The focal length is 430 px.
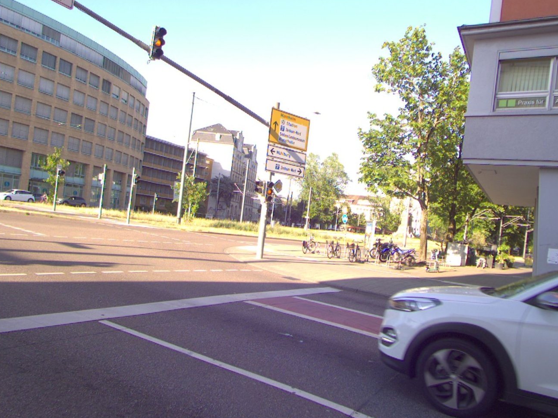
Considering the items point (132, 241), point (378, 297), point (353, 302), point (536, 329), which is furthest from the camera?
point (132, 241)

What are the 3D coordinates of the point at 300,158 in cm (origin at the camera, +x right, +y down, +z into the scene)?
(90, -206, 1818)

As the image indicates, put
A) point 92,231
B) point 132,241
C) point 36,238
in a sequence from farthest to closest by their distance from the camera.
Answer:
point 92,231 > point 132,241 > point 36,238

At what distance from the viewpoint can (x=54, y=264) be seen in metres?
9.17

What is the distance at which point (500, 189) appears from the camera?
18.5 meters

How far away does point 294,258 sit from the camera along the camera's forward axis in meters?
20.3

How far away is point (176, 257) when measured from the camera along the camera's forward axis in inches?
546

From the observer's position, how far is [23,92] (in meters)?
59.8

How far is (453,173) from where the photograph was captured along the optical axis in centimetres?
3555

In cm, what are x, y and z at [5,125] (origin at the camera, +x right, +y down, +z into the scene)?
(-3702, -1089, 5825)

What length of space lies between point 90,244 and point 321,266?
354 inches

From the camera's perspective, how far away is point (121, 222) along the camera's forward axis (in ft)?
96.3

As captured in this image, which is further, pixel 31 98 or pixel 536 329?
pixel 31 98

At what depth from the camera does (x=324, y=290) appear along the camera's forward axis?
11549mm

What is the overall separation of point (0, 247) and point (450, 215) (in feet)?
105

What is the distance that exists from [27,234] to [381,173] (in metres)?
19.3

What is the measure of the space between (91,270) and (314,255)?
16051mm

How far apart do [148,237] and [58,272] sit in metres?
12.1

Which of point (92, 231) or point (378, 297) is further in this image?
point (92, 231)

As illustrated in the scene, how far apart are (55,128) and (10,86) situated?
25.8ft

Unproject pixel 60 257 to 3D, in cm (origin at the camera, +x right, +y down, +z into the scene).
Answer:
(-533, 115, 1038)

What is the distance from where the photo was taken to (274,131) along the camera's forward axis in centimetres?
1723
